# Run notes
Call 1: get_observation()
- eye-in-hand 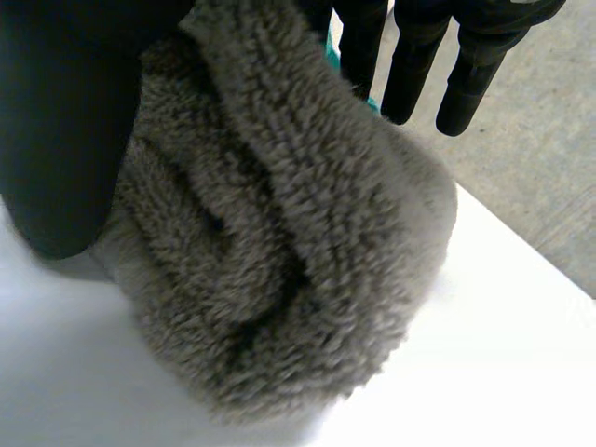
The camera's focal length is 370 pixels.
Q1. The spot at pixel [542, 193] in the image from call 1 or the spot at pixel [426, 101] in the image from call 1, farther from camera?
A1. the spot at pixel [426, 101] in the image from call 1

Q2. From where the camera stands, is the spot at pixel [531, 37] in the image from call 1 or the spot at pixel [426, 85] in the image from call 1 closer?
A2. the spot at pixel [531, 37] in the image from call 1

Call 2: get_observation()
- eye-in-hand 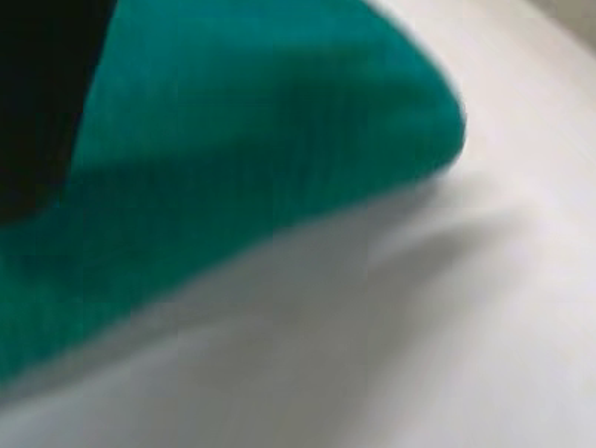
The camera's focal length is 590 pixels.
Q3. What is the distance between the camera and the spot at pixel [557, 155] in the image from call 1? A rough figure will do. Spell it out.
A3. sixty centimetres

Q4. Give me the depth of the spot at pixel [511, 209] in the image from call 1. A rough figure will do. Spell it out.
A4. sixty-four centimetres

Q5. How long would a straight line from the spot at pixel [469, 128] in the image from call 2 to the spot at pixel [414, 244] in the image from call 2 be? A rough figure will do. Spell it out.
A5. twelve centimetres

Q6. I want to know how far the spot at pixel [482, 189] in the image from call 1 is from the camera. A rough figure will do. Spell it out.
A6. sixty-eight centimetres

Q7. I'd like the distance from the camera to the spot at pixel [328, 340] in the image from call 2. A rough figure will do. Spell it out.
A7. eighteen centimetres

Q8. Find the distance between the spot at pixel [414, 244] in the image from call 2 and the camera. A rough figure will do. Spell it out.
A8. twenty-two centimetres

